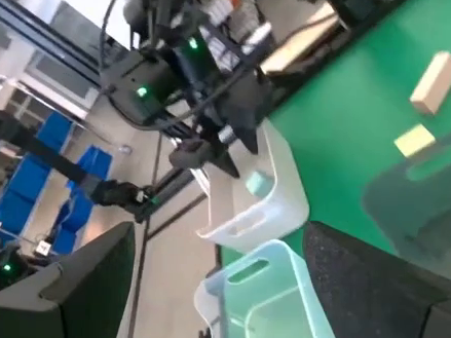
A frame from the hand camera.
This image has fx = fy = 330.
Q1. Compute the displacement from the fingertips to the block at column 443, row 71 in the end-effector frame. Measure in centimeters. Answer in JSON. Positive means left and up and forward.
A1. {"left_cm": -25.8, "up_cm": 3.9, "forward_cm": 26.6}

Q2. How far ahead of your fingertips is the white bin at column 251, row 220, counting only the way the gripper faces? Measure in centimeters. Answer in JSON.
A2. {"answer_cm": 26.7}

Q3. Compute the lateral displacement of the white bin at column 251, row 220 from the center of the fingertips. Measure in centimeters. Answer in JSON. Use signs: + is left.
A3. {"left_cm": -6.9}

